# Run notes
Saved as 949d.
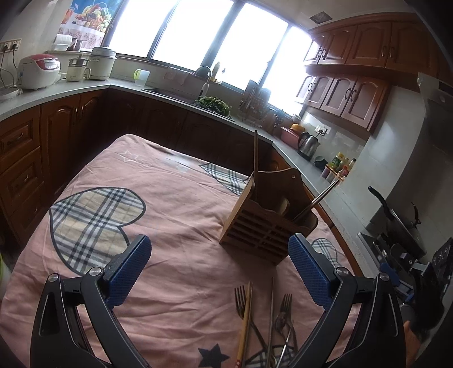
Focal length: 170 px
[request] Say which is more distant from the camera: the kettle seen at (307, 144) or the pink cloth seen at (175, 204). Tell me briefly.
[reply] I think the kettle.
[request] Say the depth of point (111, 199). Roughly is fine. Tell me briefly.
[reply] 29cm or so.
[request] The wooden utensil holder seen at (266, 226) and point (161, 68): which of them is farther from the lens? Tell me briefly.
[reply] I'd go with point (161, 68).
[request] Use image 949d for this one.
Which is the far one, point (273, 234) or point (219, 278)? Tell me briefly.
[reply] Point (273, 234) is farther.
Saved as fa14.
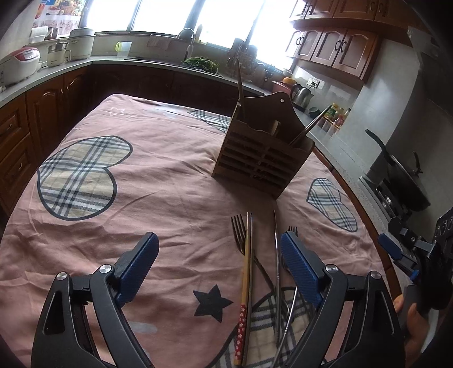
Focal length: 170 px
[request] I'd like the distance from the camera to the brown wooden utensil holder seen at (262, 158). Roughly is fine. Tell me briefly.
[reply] It's 29cm away.
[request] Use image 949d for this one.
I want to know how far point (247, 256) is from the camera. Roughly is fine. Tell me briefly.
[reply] Close to 33cm.
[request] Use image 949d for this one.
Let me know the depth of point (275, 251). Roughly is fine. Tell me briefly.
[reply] Estimated at 32cm.
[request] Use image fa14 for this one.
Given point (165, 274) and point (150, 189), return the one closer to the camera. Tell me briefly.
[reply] The closer one is point (165, 274).
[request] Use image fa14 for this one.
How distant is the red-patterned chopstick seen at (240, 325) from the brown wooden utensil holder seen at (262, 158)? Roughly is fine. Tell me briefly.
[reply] Best guess: 25cm.
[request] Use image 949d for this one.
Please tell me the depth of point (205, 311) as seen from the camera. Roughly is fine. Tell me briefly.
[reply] Approximately 20cm.
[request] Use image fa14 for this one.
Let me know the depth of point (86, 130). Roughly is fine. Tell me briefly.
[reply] I'd estimate 29cm.
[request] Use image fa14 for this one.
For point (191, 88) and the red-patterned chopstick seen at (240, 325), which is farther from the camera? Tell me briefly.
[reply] Point (191, 88) is more distant.
